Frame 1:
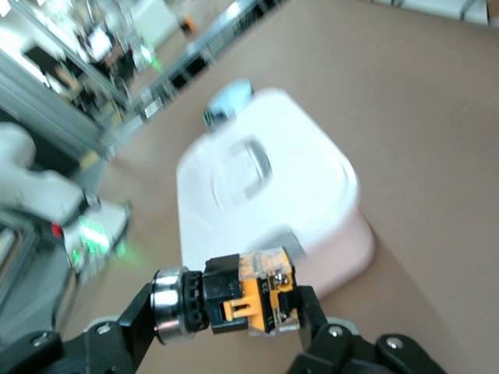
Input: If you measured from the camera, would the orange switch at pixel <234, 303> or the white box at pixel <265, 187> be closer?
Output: The orange switch
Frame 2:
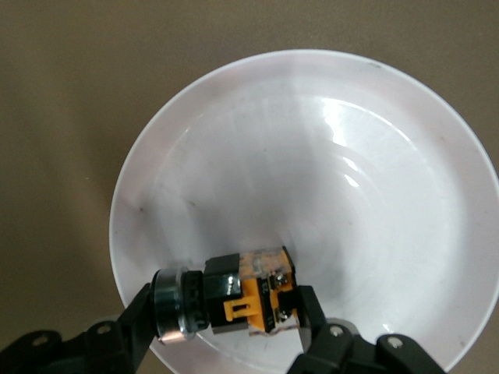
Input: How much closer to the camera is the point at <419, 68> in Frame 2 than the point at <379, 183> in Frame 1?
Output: 12.8 inches
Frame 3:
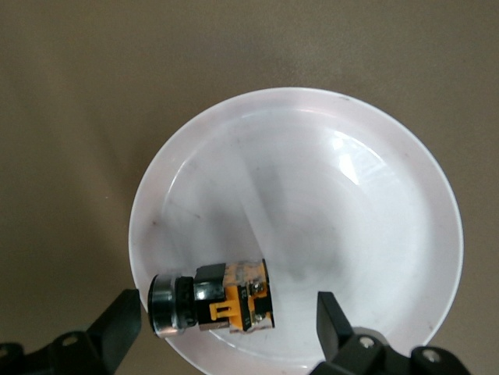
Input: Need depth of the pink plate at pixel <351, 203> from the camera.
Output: About 6.9 inches
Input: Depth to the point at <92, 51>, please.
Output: About 6.9 inches
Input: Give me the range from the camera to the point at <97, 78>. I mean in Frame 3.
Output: About 7.1 inches
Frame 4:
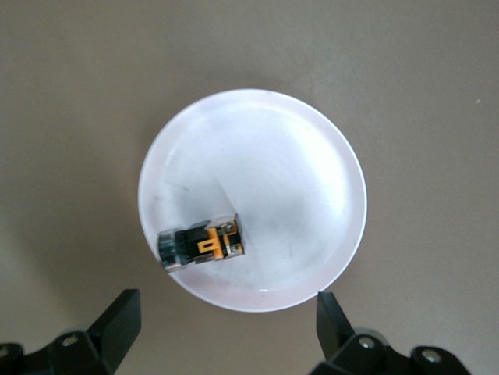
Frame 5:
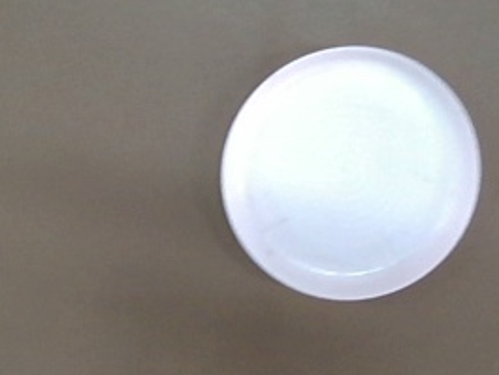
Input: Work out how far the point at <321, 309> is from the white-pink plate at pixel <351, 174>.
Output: About 4.3 inches
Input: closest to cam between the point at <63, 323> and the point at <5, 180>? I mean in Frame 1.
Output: The point at <5, 180>
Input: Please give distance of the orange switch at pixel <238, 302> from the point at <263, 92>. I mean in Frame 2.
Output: About 3.8 inches
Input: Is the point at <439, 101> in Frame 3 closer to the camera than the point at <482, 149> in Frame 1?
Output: Yes
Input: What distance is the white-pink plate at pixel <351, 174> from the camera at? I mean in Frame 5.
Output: About 21.5 inches
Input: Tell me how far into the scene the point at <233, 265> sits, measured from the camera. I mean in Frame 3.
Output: About 7.2 inches
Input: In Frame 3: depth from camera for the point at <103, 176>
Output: About 7.5 inches
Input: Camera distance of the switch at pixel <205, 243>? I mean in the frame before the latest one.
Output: About 9.2 inches
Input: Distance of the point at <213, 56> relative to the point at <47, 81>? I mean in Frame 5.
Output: About 4.9 inches
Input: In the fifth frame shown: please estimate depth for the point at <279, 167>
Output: About 21.5 inches
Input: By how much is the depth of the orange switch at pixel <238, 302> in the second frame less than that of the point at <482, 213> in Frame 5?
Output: 16.5 inches
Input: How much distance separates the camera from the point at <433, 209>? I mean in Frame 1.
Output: About 15.4 inches
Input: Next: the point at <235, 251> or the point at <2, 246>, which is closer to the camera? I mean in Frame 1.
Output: The point at <235, 251>
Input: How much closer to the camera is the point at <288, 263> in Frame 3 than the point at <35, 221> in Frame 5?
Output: 14.7 inches
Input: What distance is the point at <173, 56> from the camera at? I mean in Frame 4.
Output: About 9.6 inches
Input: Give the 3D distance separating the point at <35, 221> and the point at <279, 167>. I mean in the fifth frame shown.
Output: About 7.6 inches
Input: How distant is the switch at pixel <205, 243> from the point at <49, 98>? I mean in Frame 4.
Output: About 7.4 inches
